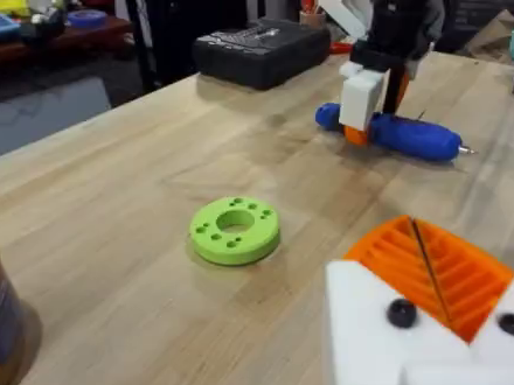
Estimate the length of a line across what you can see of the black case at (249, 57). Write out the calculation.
Actual size ≈ 25.8 cm
Edge pixels: (202, 72), (328, 34)
Size in pixels = √((328 − 202)² + (72 − 34)²) = 132 px
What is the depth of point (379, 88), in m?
0.510
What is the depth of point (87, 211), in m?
0.462
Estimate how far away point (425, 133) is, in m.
0.538
